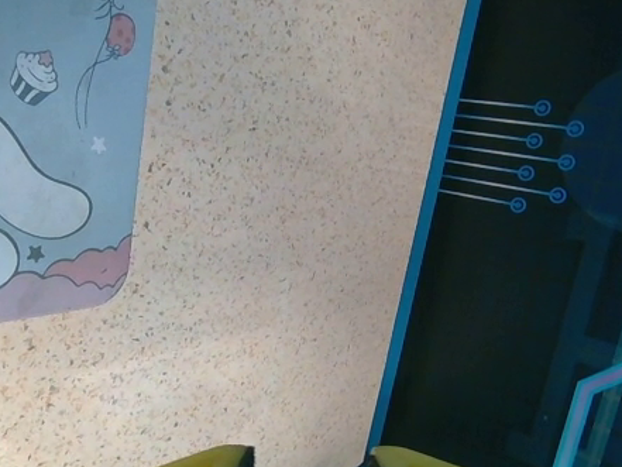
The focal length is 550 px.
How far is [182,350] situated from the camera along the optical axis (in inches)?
13.86

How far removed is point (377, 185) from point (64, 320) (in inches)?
13.08

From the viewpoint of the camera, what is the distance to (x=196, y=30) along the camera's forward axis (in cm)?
30.9

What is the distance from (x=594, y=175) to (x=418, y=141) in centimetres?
19.8

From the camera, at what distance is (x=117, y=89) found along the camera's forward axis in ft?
0.615

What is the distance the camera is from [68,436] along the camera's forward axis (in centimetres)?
29.0

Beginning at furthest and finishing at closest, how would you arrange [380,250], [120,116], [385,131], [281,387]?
[380,250] > [385,131] > [281,387] > [120,116]

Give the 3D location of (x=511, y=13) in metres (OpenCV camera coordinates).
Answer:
(0.233, -0.255, 0.657)

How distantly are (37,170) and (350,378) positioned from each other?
46.2 cm

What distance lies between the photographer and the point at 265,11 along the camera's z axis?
0.351m

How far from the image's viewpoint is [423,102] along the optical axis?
579 millimetres

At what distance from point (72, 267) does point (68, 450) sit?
0.521 feet

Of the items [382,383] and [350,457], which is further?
[382,383]

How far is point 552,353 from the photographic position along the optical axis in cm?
61.8

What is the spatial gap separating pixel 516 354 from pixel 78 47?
1.956 feet

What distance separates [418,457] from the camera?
0.269 feet

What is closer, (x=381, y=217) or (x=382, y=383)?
(x=381, y=217)

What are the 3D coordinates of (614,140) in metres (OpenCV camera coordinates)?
(0.323, -0.099, 0.594)

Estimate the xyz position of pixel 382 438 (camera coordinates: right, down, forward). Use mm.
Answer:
(97, 276, 724)

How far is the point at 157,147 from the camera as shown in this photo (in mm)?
302

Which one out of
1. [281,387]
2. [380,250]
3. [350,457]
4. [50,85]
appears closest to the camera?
[50,85]

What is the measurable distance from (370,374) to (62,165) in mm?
507

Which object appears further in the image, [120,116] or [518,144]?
[518,144]
